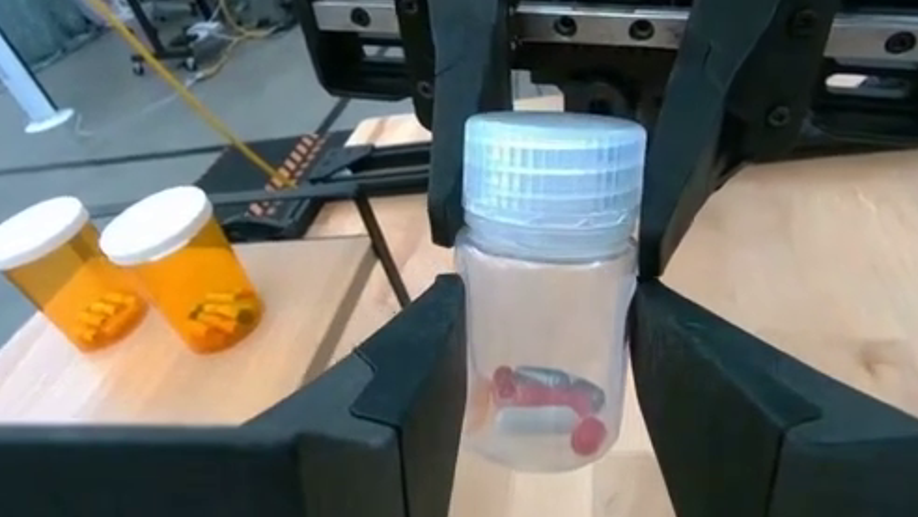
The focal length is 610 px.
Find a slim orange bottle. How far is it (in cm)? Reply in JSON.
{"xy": [163, 239], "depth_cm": 24.1}
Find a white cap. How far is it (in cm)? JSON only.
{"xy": [23, 239], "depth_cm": 26.8}
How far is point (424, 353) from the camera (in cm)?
7.6
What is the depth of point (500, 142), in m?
0.10
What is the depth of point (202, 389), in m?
0.26
